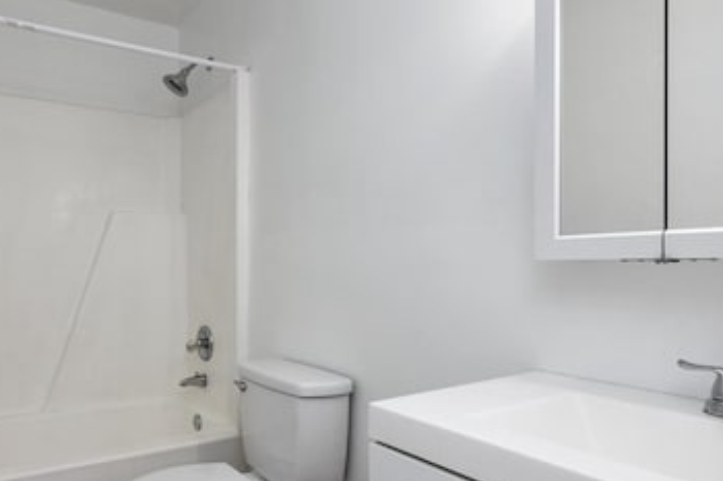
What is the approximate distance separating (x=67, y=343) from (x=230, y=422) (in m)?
0.98

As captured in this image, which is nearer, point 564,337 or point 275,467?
point 564,337

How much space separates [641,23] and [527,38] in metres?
0.23

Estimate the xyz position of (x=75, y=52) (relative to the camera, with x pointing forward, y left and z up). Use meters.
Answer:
(2.44, 1.47, 0.97)

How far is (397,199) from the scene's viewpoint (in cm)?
154

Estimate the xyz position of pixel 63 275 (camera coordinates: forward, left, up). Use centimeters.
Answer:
(236, 153, -18)

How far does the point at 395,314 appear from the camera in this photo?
1527 mm

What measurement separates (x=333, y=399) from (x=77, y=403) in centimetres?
159

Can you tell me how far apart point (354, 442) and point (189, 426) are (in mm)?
1140

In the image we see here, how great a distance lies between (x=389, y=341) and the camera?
1540 mm

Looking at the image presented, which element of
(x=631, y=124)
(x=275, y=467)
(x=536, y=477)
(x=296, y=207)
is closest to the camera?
(x=536, y=477)

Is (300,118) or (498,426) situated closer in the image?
(498,426)

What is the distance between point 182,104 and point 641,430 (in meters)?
2.57

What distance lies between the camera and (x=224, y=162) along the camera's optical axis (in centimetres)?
236

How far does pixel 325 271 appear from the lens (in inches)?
69.3

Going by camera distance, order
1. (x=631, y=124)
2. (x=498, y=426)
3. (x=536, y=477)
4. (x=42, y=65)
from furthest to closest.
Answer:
(x=42, y=65) → (x=631, y=124) → (x=498, y=426) → (x=536, y=477)

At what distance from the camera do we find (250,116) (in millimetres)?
2166

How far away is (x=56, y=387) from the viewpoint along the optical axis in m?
2.28

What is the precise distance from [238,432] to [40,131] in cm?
177

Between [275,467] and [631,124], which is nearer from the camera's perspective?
[631,124]

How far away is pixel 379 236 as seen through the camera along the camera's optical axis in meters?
1.58

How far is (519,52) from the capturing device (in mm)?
1291

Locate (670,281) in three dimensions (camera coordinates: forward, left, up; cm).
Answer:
(107, -53, -8)
